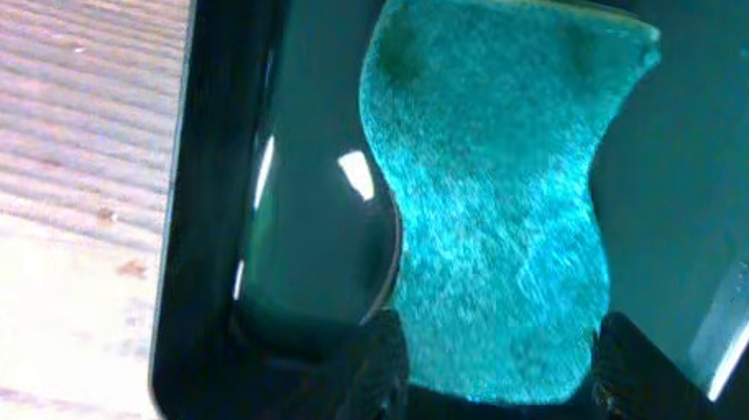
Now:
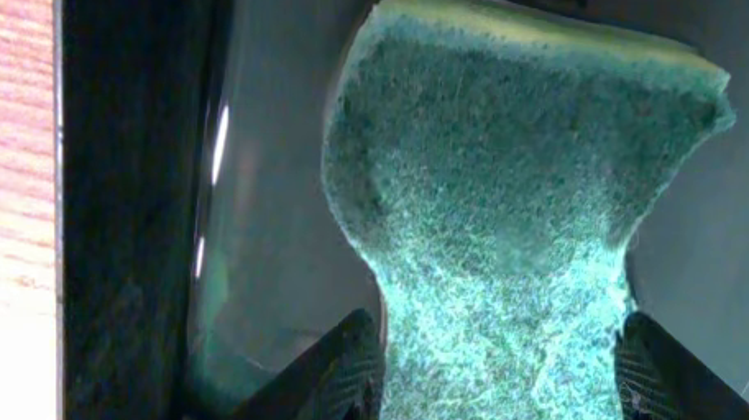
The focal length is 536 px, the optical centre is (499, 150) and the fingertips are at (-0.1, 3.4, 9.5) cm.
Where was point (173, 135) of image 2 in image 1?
[245, 78]
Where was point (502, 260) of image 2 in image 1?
[493, 165]
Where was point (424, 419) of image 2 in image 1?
[432, 308]
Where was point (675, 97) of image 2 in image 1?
[617, 39]
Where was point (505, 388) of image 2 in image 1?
[496, 275]
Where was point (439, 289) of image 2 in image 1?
[445, 196]
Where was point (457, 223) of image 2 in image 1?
[460, 136]
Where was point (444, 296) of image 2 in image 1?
[448, 201]
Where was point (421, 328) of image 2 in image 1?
[431, 234]
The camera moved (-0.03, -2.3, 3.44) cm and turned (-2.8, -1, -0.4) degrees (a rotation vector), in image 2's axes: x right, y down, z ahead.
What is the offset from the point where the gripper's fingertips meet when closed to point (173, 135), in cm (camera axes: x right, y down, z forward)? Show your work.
Same point in image 1: (245, 78)
Lens distortion: small
Without the rotation = (245, 78) rotated by (2.8, 1, 0.4) degrees = (255, 50)
Parallax in y = 50 - 135 = -85 px
Pixels from centre = 50 - 150 = -100 px
Depth = (focal length × move down - pixels from centre × move ahead) / parallax = (536 × (-2.3) - (-100) × 3.44) / (-85) = (-1232.8 - (-344)) / (-85) = -888.8 / (-85) = 10.5 cm
Right of the camera = (x - centre x) × depth / focal length = (173 - 499) × 10.5 / 536 = -6.4 cm
Down from the camera = (y - centre y) × depth / focal length = (135 - 150) × 10.5 / 536 = -0.3 cm
From the fingertips = (right, down, depth) - fingertips = (-6.4, -0.3, 10.5) - (-0.1, 3.4, 9.5) = (-6.3, -3.7, 1.0) cm
Between the fingers? no
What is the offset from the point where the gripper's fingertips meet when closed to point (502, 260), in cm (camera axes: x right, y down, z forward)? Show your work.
Same point in image 1: (493, 165)
Lens distortion: small
Without the rotation = (493, 165) rotated by (2.8, 1, 0.4) degrees = (502, 139)
Parallax in y = 139 - 260 = -121 px
Pixels from centre = 139 - 150 = -11 px
Depth = (focal length × move down - pixels from centre × move ahead) / parallax = (536 × (-2.3) - (-11) × 3.44) / (-121) = (-1232.8 - (-37.84)) / (-121) = -1194.96 / (-121) = 9.9 cm
Right of the camera = (x - centre x) × depth / focal length = (502 - 499) × 9.9 / 536 = 0.1 cm
Down from the camera = (y - centre y) × depth / focal length = (260 - 150) × 9.9 / 536 = 2.0 cm
From the fingertips = (right, down, depth) - fingertips = (0.1, 2.0, 9.9) - (-0.1, 3.4, 9.5) = (0.2, -1.4, 0.4) cm
Between the fingers? maybe
